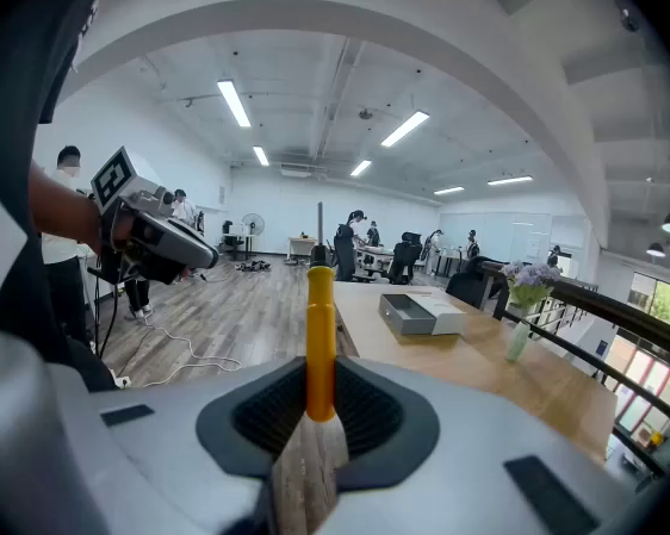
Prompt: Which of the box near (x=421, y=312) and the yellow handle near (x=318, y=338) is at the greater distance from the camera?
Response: The box.

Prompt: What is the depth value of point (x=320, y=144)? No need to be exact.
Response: 433 centimetres.

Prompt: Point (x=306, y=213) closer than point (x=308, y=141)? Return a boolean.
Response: False

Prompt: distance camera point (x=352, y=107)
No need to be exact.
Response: 287 centimetres.

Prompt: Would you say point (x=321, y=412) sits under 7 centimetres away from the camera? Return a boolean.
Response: False

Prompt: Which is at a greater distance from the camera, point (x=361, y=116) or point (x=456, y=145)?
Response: Point (x=456, y=145).

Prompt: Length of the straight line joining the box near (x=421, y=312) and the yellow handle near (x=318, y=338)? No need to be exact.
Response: 69 centimetres.

